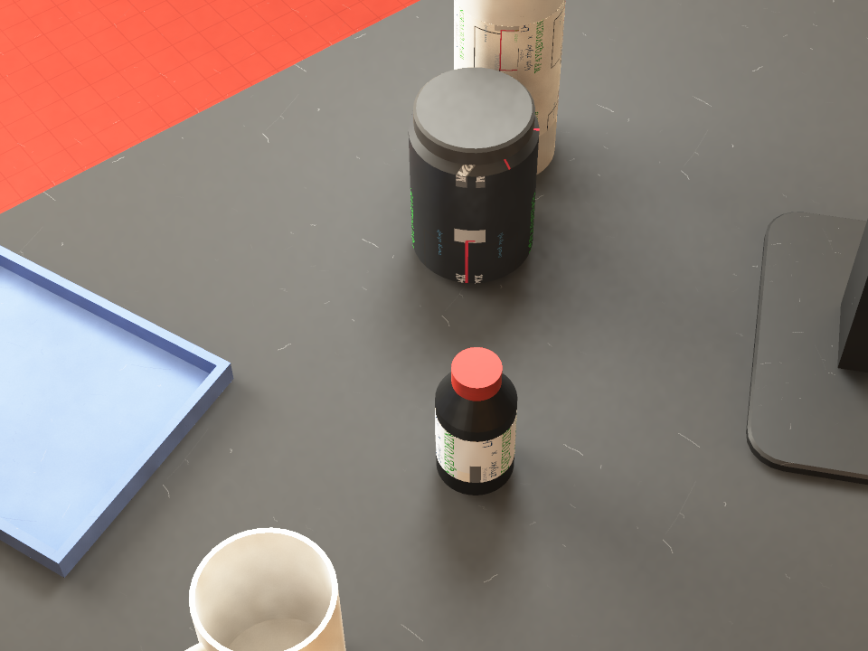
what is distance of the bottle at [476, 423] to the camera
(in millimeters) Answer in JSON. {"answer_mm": 913}
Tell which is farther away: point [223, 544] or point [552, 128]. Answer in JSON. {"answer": "point [552, 128]"}
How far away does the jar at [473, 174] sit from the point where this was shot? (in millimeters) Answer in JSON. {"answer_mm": 986}
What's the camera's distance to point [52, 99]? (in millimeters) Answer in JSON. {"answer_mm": 2187}
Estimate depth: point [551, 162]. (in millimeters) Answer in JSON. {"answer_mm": 1149}
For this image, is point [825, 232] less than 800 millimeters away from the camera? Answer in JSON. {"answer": false}
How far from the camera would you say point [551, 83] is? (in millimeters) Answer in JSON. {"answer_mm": 1078}
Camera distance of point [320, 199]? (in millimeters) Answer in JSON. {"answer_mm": 1128}
